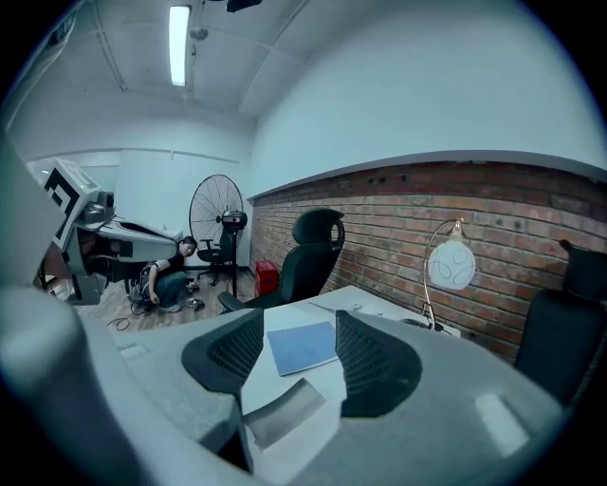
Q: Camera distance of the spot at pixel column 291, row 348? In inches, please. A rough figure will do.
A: 13 inches
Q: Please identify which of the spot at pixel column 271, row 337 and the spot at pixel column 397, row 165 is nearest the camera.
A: the spot at pixel column 271, row 337
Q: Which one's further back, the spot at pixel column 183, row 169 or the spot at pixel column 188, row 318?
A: the spot at pixel column 183, row 169
